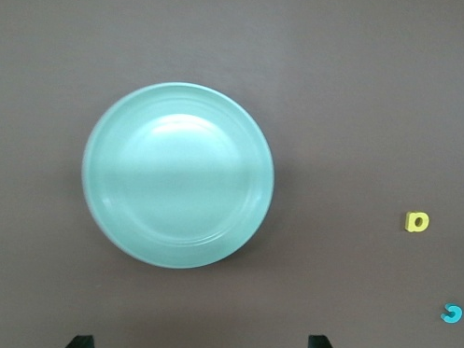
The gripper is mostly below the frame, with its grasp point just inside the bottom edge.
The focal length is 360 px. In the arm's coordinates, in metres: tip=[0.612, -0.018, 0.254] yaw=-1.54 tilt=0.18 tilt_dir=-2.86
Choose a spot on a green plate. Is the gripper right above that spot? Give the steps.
Green plate: pixel (177, 174)
Spot straight below the gripper: (205, 204)
Offset right in the picture ≈ -0.030 m
Offset up in the picture ≈ 0.034 m
Picture right, in the arm's axes = (cos(yaw), sin(yaw)) = (cos(-1.54), sin(-1.54)) = (0.031, -1.000)
Picture up, in the arm's axes = (-sin(yaw), cos(yaw)) = (1.000, 0.031)
Move = offset right × picture right + offset up × picture up = -0.030 × (0.031, -1.000) + 0.034 × (1.000, 0.031) = (0.033, 0.031) m
New position = tip + move = (0.612, -0.018) + (0.033, 0.031) = (0.645, 0.013) m
Distance to move = √(0.033² + 0.031²) = 0.045 m
Lined up (within 0.02 m)? 0.045 ≥ 0.02, so no
